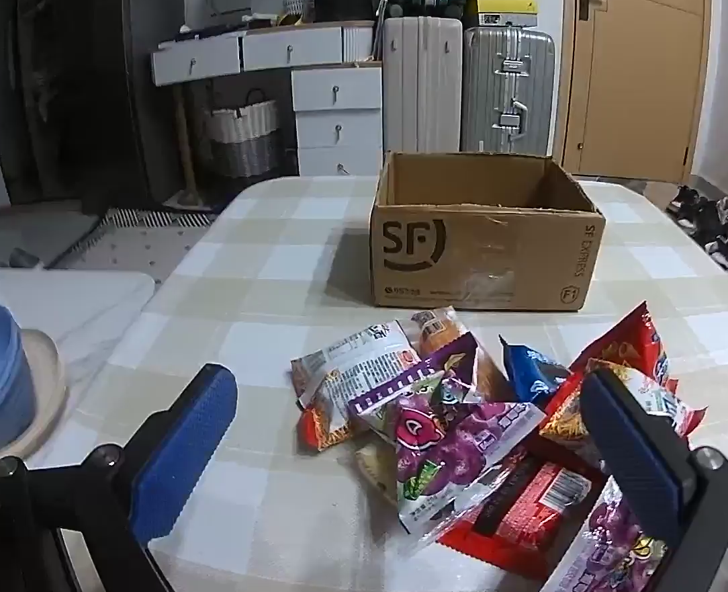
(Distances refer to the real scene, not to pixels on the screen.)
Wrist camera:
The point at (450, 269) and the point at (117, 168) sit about 2060 mm from each other.
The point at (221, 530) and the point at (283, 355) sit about 161 mm from each other.
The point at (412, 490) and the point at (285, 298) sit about 256 mm from each other.
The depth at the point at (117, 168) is 1781 mm.
